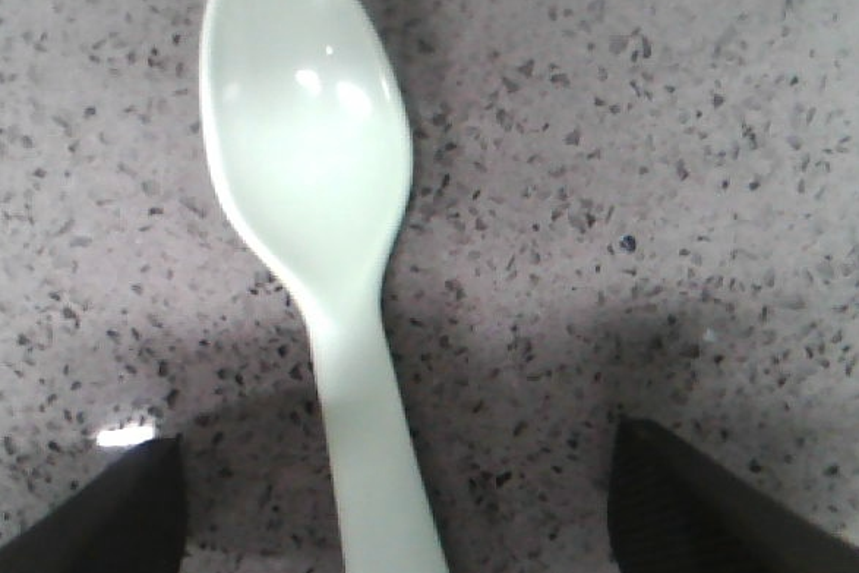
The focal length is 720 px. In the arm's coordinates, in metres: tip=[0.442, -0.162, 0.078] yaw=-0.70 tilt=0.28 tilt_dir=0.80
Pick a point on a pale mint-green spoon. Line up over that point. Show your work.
Pale mint-green spoon: at (324, 179)
Going straight down, the gripper lands at: (396, 474)
Gap right in the picture ≈ -0.012 m
Gap up in the picture ≈ 0.049 m
Picture right, in the arm's axes = (cos(yaw), sin(yaw)) = (cos(-0.70), sin(-0.70)) = (0.765, -0.644)
Picture up, in the arm's axes = (-sin(yaw), cos(yaw)) = (0.644, 0.765)
Move = gap right · picture right + gap up · picture up = -0.012 · (0.765, -0.644) + 0.049 · (0.644, 0.765) = (0.022, 0.045) m
New position = tip + move = (0.442, -0.162) + (0.022, 0.045) = (0.464, -0.117) m
Distance to move = √(0.022² + 0.045²) = 0.050 m
Lined up to begin with (within 0.02 m)? 0.050 ≥ 0.02, so no
